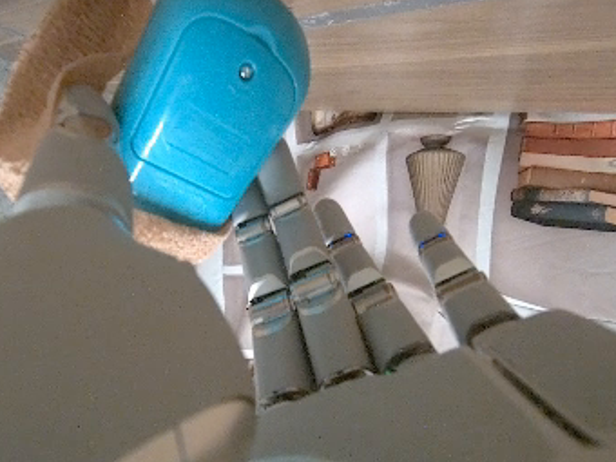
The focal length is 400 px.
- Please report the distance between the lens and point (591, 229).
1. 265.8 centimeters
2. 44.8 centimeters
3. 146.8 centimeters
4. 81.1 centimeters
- 2. 44.8 centimeters
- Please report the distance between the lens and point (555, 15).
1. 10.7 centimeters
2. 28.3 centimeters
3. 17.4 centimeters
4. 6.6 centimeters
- 2. 28.3 centimeters
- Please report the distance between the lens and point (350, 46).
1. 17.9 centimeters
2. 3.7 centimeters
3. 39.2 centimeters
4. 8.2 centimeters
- 3. 39.2 centimeters
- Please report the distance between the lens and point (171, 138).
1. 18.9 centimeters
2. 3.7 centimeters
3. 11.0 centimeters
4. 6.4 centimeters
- 3. 11.0 centimeters
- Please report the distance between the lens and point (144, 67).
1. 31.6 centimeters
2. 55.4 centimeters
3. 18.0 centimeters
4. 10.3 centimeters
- 4. 10.3 centimeters
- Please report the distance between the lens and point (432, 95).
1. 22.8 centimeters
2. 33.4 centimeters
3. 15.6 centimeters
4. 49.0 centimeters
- 4. 49.0 centimeters
